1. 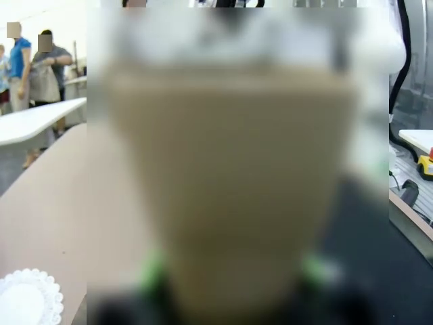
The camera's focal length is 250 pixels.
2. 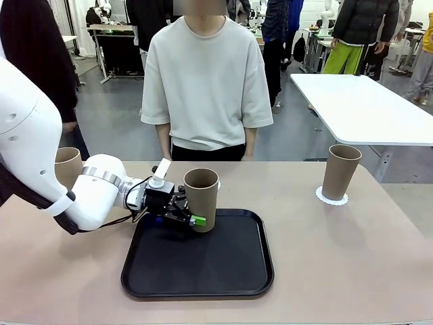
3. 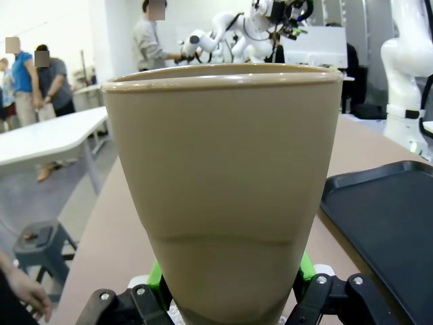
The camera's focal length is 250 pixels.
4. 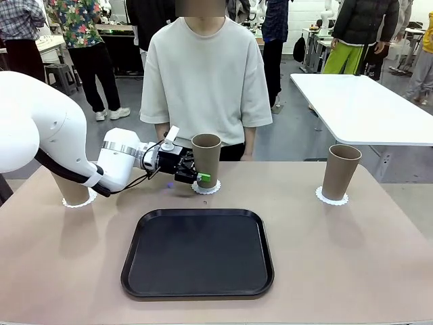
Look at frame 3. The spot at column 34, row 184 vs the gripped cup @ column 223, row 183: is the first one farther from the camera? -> Yep.
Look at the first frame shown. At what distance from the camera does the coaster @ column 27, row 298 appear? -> 0.147 metres.
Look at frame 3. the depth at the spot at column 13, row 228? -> 1.620 metres.
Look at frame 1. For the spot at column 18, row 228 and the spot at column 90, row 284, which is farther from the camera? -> The spot at column 18, row 228.
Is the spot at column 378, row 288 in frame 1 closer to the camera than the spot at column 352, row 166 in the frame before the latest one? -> Yep.
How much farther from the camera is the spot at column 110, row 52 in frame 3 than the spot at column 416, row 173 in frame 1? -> 2.282 metres.
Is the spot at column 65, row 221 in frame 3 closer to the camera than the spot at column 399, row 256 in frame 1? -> Nope.
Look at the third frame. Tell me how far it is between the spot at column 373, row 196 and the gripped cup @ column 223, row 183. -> 0.306 metres.
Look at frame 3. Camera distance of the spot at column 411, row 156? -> 0.376 metres.
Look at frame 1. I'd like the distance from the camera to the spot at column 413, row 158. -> 0.692 metres.
